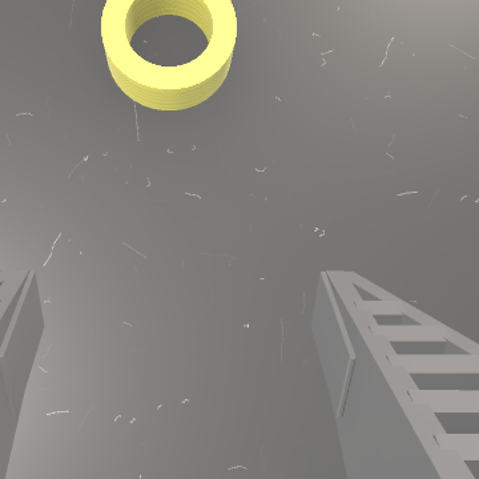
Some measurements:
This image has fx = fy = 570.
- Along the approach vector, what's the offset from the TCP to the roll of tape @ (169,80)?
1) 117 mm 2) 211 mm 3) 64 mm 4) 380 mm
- 1) 117 mm
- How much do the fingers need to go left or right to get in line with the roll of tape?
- left: 4 mm
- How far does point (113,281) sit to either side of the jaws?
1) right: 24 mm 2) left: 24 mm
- 2) left: 24 mm
